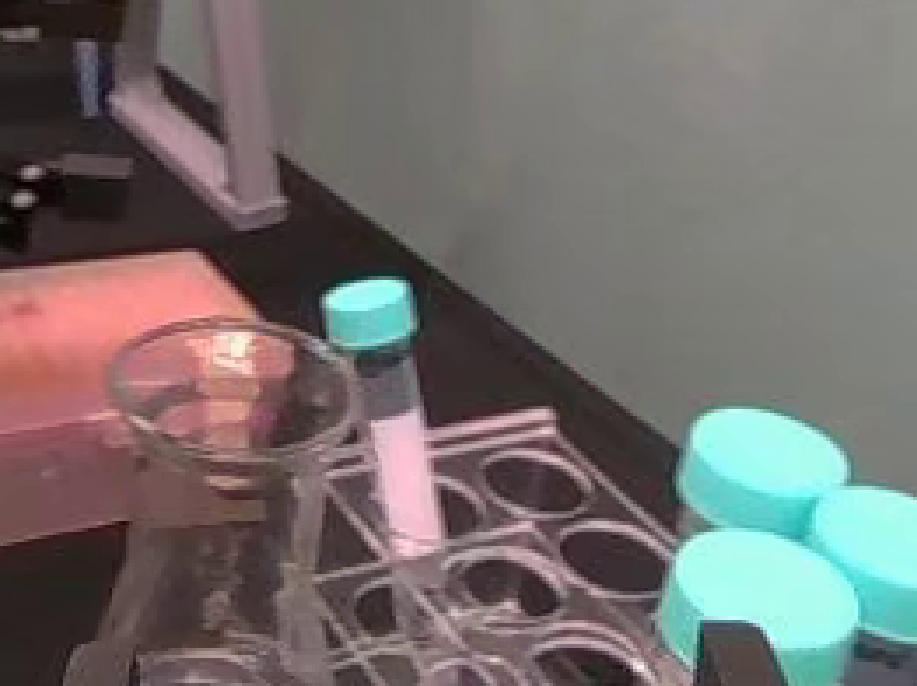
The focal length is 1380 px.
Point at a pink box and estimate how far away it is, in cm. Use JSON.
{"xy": [5, 432], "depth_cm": 40.7}
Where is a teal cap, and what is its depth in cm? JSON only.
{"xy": [915, 565], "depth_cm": 26.3}
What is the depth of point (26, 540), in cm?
42.8
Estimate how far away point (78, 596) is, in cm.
40.7
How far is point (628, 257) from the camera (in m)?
1.07
